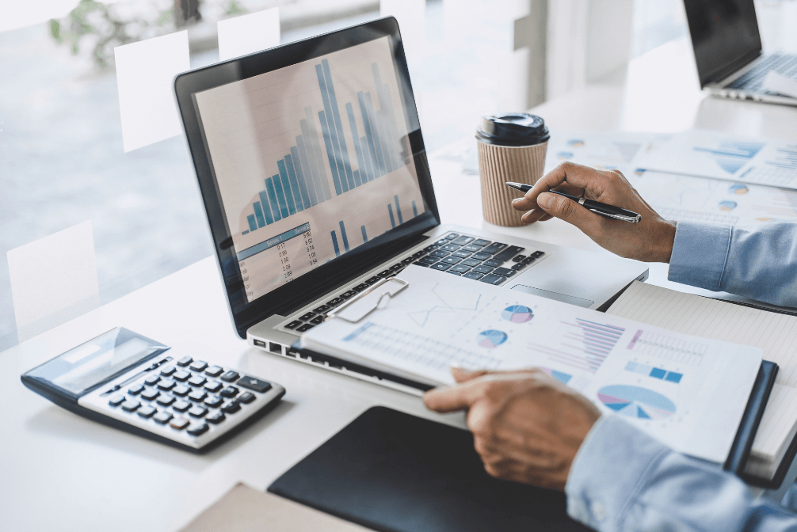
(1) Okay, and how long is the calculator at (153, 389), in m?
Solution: 0.180
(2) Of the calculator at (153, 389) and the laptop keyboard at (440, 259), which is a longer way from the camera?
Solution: laptop keyboard
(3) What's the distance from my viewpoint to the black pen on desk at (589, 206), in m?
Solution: 0.969
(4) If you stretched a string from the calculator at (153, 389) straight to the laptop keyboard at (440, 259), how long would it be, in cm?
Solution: 29.2
